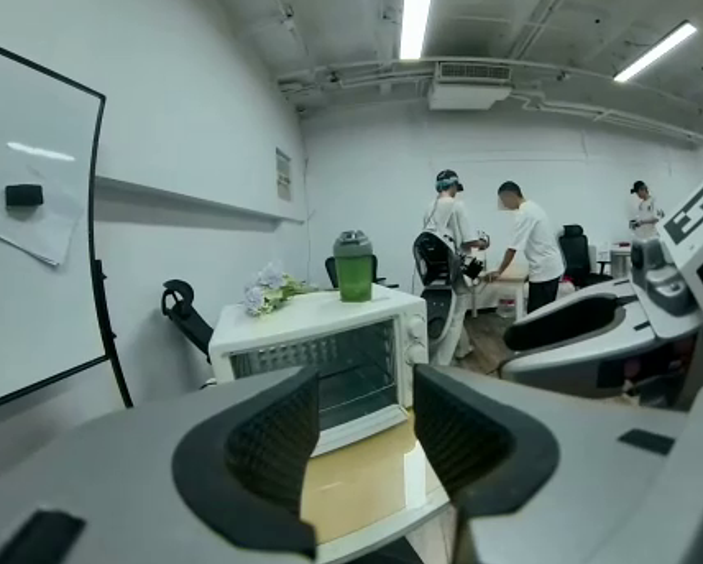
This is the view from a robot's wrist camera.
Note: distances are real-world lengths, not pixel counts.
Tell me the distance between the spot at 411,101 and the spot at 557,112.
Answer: 2484 millimetres
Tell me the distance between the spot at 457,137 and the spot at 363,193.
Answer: 1601 millimetres
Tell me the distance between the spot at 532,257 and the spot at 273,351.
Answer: 2157 millimetres
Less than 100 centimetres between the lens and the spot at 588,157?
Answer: No
